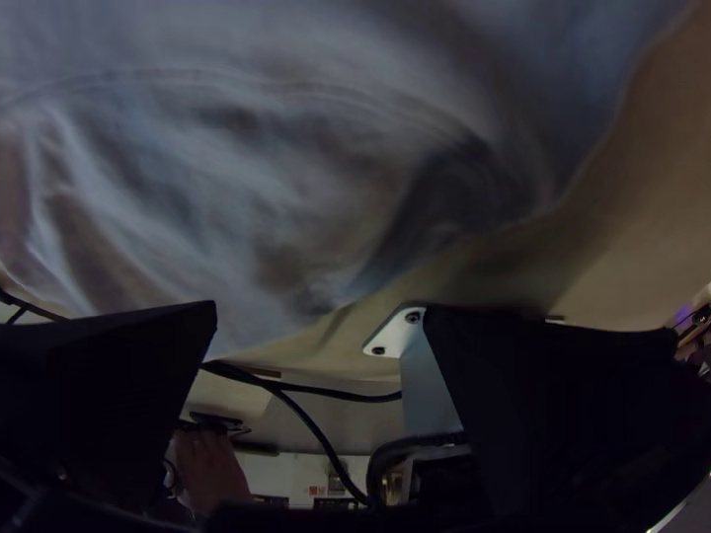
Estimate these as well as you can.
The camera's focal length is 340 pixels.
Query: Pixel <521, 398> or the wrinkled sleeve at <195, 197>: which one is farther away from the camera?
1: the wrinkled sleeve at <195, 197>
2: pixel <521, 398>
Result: 1
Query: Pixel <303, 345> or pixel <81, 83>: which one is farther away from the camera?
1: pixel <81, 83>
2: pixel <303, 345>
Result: 2
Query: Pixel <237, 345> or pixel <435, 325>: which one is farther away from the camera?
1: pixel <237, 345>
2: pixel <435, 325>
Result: 1
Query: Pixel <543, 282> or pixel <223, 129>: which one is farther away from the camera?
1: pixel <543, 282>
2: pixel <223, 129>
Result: 1
